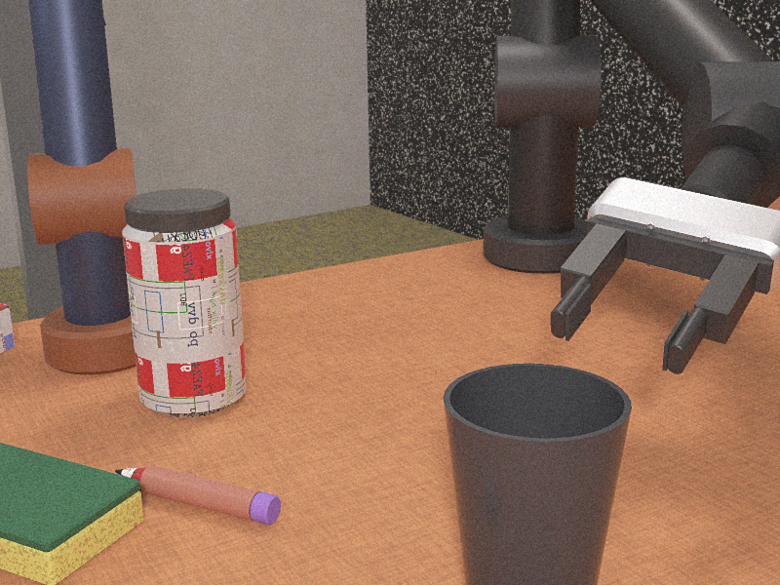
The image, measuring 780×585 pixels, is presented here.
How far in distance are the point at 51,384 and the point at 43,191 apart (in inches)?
5.75

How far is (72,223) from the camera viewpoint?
74.0 centimetres

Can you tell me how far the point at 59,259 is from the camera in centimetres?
76.6

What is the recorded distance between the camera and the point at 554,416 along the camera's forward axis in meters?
0.48

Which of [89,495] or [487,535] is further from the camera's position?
[89,495]

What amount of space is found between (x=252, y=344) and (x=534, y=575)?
0.44 metres

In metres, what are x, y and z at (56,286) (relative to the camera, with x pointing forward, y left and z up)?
(1.999, 0.672, 0.013)

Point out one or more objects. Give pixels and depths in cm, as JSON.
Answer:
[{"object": "marker", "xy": [207, 493], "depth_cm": 56.7}]

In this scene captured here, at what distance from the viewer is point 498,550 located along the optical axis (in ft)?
1.43

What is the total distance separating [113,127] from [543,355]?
380 mm

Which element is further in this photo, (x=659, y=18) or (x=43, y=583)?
(x=659, y=18)

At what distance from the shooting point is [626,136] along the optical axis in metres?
3.35

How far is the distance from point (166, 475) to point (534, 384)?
233 mm

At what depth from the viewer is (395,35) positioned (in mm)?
4324

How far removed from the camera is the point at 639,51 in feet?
2.65

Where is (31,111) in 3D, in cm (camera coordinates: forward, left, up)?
(188.7, 68.1, 34.4)

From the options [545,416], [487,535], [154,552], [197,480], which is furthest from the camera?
[197,480]

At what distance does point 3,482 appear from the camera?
556mm
